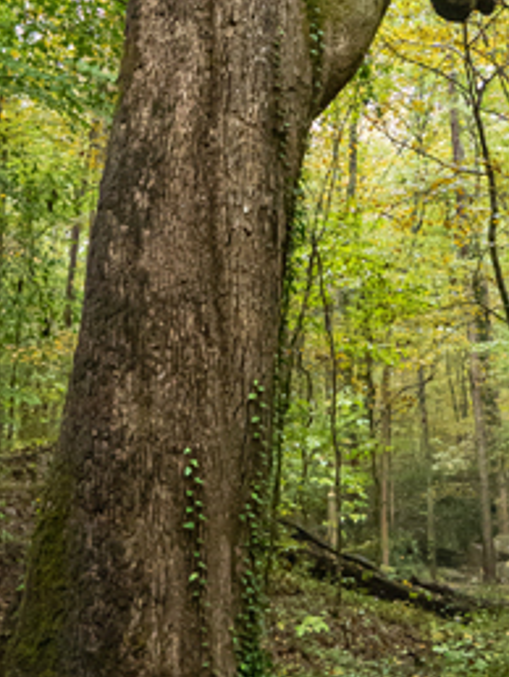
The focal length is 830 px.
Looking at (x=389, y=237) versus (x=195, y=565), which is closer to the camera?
(x=195, y=565)

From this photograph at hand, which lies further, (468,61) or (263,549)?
(468,61)

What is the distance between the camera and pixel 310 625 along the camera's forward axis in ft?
26.3

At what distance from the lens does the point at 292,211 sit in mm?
3949

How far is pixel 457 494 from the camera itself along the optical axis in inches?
938

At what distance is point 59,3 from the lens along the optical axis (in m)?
7.76

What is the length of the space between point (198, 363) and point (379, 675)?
440 cm

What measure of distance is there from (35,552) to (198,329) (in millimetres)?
1088

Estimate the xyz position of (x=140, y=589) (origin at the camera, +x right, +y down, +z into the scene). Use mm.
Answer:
(-434, 919, 3331)

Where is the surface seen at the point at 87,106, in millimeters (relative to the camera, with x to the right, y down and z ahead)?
(-1452, -2037, 6967)

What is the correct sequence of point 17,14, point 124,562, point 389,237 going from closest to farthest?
point 124,562 < point 17,14 < point 389,237

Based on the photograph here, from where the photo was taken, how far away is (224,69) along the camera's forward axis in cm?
363

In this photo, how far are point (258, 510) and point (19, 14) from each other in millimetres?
6710

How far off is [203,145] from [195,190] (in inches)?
8.2

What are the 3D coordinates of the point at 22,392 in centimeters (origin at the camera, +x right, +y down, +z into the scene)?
(-251, 52, 915)

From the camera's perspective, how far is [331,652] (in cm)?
759

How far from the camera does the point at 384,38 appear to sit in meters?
10.7

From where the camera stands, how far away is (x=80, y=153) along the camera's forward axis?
13267 mm

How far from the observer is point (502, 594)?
1479 centimetres

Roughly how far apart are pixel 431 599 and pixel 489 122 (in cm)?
1171

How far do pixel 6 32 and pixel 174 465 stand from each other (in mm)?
5359

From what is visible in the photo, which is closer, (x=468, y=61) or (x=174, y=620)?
(x=174, y=620)

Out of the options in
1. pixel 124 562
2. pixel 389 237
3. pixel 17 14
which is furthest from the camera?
pixel 389 237
